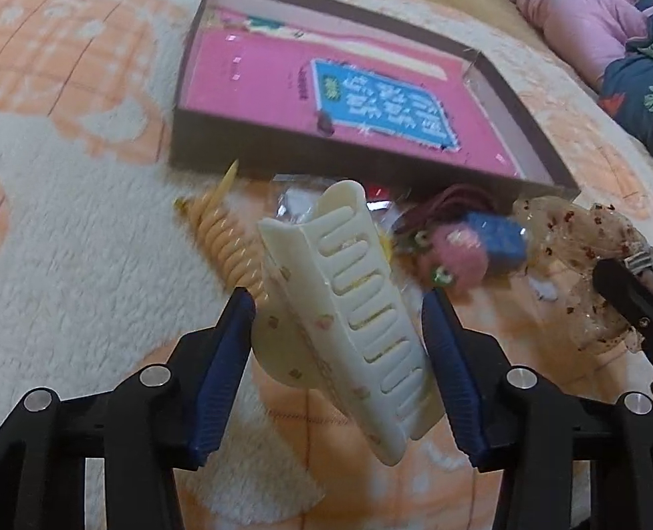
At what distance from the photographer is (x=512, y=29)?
0.77 metres

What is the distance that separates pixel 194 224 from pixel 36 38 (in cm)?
21.5

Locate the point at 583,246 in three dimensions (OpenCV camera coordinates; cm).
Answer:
(12.8, -0.5, 17.7)

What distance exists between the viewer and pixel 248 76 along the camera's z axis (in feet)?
0.90

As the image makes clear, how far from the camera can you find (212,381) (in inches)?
3.26

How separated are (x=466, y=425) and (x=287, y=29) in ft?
1.21

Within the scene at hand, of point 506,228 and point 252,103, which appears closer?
point 506,228

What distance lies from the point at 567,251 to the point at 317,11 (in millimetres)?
314

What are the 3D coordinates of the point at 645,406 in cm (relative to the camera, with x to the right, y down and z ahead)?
(6.2, 3.1, 6.0)

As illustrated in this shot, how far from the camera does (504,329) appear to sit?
0.702ft

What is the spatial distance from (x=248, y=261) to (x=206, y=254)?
0.074 feet

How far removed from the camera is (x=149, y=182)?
191 mm

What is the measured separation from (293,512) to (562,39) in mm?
1065

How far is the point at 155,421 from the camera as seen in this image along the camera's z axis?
0.07m

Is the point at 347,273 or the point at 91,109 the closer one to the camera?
the point at 347,273

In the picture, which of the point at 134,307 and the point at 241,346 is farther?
the point at 134,307

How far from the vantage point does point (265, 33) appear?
318 millimetres

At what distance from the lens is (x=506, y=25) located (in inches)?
29.76

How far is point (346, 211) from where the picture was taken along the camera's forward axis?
0.10 m

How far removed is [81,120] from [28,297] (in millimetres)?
115

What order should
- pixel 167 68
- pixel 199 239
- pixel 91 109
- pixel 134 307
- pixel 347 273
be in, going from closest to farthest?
pixel 347 273 < pixel 134 307 < pixel 199 239 < pixel 91 109 < pixel 167 68

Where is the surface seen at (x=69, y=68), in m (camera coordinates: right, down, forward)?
(-0.173, -0.122, 0.212)

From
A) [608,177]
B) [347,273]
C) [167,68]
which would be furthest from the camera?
[608,177]
